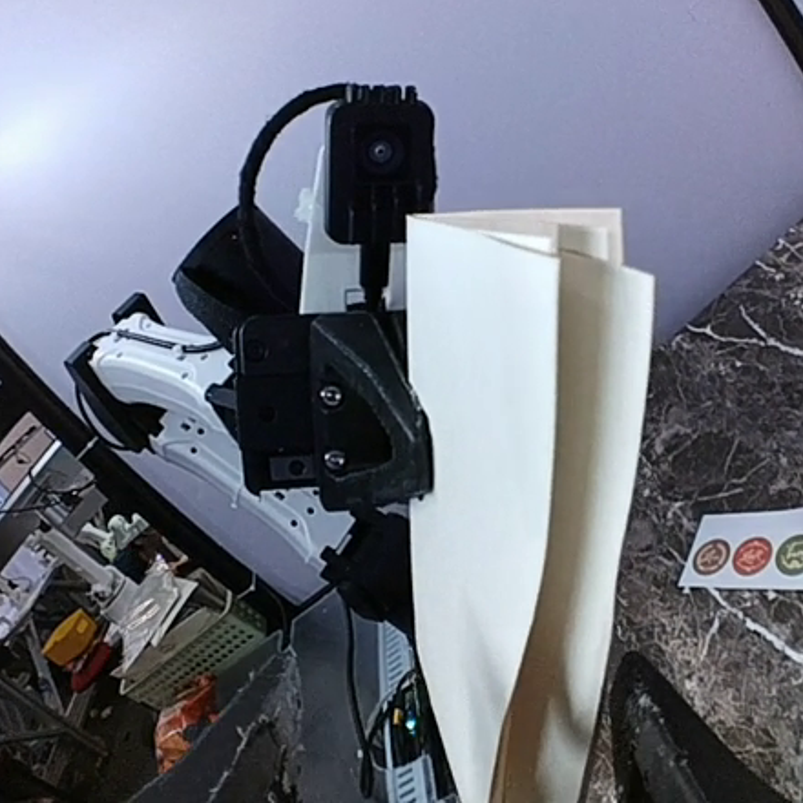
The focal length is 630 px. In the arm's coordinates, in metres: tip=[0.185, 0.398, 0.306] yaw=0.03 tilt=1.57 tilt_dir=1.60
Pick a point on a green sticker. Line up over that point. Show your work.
Green sticker: at (796, 555)
Spot straight below the gripper: (505, 718)
Error right in the picture ~ 0.069 m
Error up in the picture ~ 0.222 m
Picture right, in the arm's axes = (cos(yaw), sin(yaw)) = (cos(0.03), sin(0.03)) = (1.000, 0.030)
Picture up, in the arm's axes = (-sin(yaw), cos(yaw)) = (-0.030, 1.000)
Move = error right * picture right + error up * picture up = 0.069 * (1.000, 0.030) + 0.222 * (-0.030, 1.000) = (0.062, 0.224) m
New position = tip + move = (0.185, 0.398) + (0.062, 0.224) = (0.247, 0.622) m
Length of the move = sqrt(0.062**2 + 0.224**2) = 0.232 m
Lined up before moving (within 0.02 m)? 0.232 >= 0.02, so no
